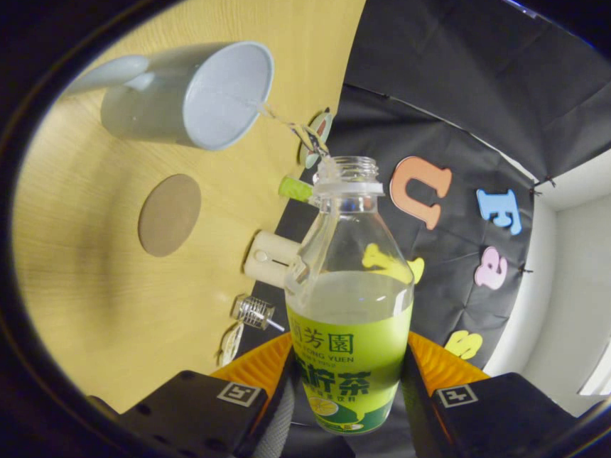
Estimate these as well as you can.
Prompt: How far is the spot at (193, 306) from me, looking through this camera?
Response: Approximately 16.9 inches.

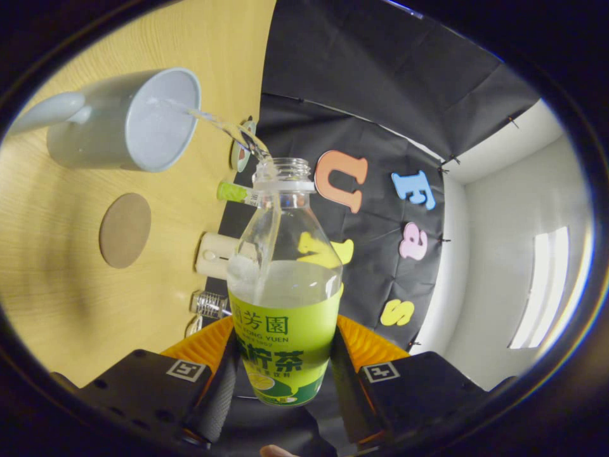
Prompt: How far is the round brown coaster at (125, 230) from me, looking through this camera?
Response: Approximately 8.4 inches.

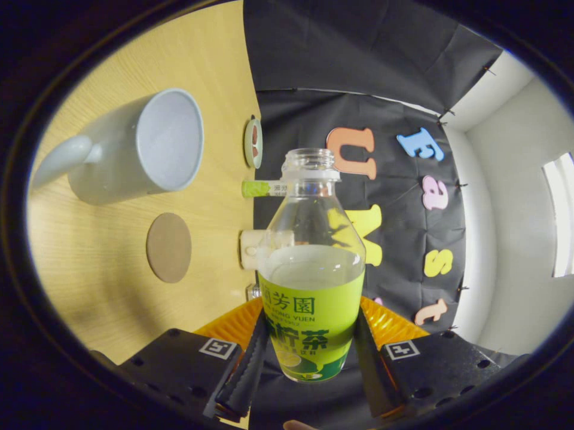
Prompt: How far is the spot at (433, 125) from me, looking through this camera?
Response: Approximately 38.4 inches.

